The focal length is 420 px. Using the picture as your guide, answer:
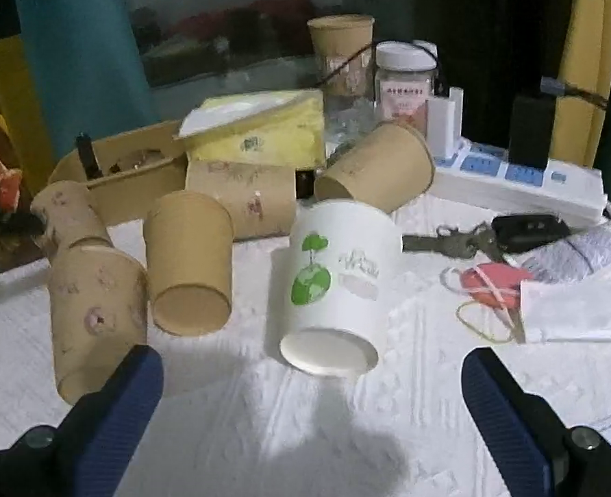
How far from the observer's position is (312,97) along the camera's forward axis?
37.6 cm

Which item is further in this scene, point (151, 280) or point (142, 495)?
point (151, 280)

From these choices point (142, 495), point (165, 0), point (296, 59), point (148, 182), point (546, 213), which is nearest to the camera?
point (142, 495)

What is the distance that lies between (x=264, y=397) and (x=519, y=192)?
0.864 feet

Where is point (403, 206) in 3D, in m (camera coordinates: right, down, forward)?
(0.087, -0.037, 0.368)

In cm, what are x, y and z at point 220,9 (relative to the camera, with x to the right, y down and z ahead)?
(-20.9, -57.4, 88.4)

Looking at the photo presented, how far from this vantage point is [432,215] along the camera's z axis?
352 millimetres

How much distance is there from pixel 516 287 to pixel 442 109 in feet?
0.584

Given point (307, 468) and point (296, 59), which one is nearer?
point (307, 468)

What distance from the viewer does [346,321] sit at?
0.205 m

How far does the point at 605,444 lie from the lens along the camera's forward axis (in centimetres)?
6.4

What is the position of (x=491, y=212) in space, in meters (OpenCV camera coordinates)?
(0.163, -0.031, 0.341)

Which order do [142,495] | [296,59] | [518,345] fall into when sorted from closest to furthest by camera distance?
1. [142,495]
2. [518,345]
3. [296,59]

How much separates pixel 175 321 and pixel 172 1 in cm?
89.2

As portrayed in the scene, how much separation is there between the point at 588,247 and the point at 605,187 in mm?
649

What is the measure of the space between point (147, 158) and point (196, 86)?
0.542m

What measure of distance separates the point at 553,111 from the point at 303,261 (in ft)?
0.859

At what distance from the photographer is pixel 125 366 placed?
9.9cm

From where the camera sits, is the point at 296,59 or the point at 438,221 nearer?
the point at 438,221

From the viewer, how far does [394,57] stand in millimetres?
398

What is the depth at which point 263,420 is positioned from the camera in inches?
8.69

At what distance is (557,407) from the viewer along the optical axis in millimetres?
195

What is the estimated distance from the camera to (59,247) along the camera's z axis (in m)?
0.293
